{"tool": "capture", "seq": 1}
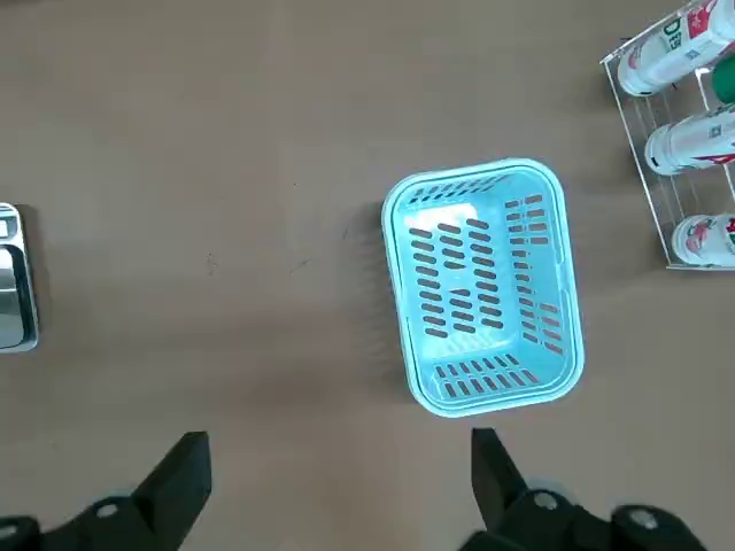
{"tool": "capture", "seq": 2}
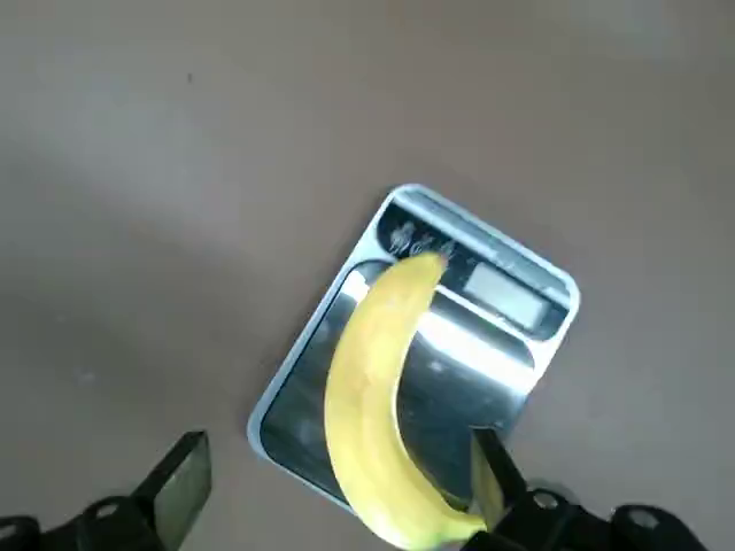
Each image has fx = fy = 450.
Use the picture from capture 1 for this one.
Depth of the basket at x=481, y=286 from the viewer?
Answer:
It's 63.9 centimeters away.
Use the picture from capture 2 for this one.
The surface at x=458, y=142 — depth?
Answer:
I'd estimate 32.3 centimeters.
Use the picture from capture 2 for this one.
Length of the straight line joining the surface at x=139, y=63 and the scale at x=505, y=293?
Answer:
Just about 30.6 centimeters.
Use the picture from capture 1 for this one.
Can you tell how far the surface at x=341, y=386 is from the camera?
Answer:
That's 64.9 centimeters.
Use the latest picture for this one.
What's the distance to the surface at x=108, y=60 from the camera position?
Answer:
Approximately 31.9 centimeters.
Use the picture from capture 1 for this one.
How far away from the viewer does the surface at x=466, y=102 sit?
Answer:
Depth: 62.4 centimeters.
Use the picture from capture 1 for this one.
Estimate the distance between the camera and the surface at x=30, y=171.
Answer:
That's 61.4 centimeters.
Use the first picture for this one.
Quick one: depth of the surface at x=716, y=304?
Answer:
65.5 centimeters.
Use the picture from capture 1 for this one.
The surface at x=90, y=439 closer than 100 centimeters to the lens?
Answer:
yes
